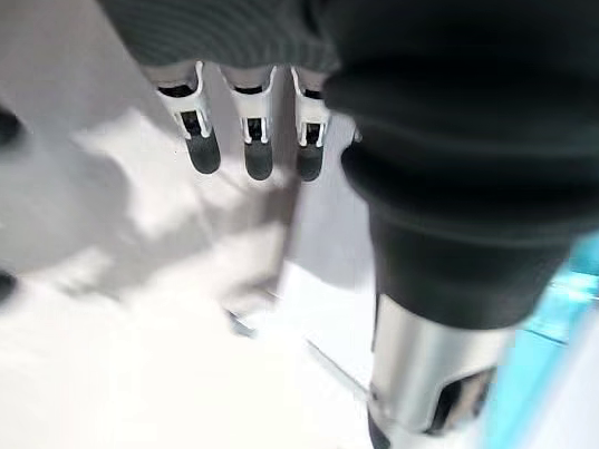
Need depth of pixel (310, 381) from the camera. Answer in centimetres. Somewhere near 55.3cm.
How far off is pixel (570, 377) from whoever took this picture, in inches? Maybe 10.1in.
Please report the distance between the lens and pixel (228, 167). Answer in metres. Around 0.627m.
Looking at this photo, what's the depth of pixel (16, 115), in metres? Estimated at 0.451m.
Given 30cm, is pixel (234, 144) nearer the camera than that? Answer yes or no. no
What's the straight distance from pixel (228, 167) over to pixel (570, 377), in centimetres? That's roughly 53.9cm.
